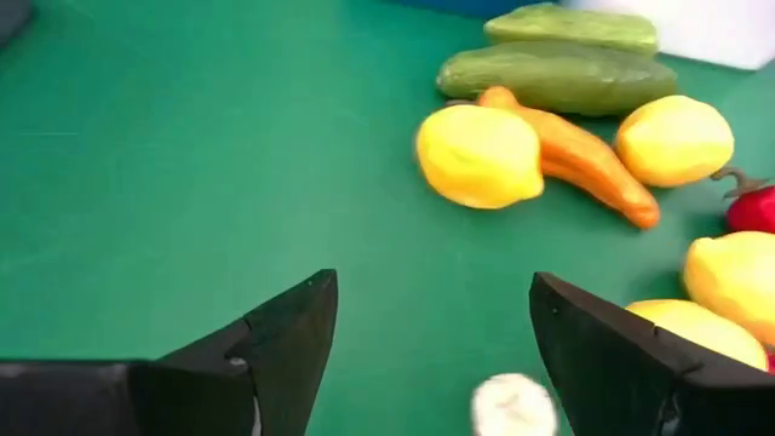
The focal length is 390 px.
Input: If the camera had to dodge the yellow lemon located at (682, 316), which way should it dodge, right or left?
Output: Left.
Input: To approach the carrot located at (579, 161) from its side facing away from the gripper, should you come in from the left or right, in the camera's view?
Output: Right.
